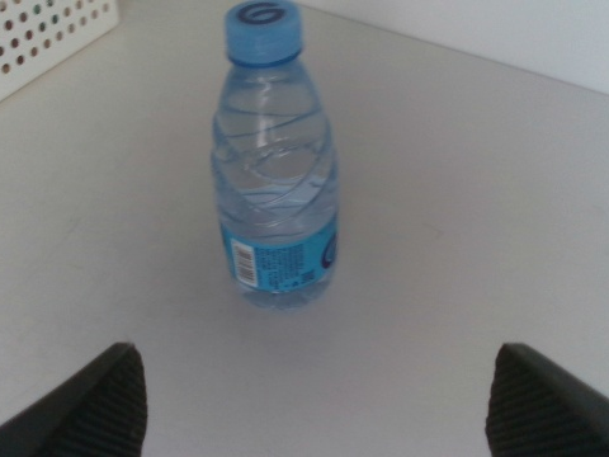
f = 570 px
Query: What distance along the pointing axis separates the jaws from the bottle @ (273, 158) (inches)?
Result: roughly 6.1 inches
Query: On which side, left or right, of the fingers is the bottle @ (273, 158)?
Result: left
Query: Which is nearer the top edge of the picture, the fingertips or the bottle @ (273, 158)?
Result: the bottle @ (273, 158)
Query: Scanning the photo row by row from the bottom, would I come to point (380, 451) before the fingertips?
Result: yes
